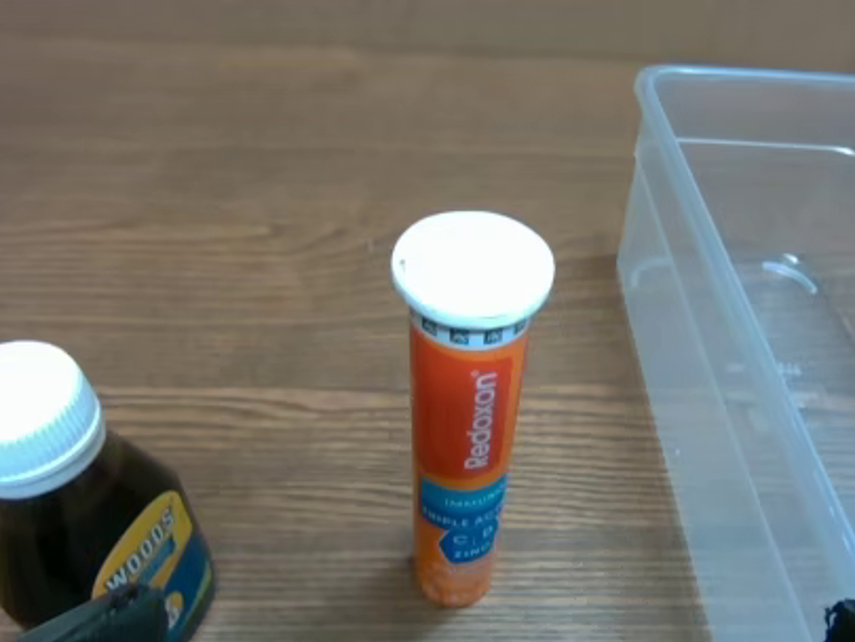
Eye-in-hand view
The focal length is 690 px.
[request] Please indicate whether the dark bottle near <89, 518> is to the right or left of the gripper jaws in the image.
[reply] left
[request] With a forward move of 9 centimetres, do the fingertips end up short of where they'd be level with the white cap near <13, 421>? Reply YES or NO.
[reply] NO
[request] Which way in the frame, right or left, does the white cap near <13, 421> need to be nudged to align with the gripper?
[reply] right
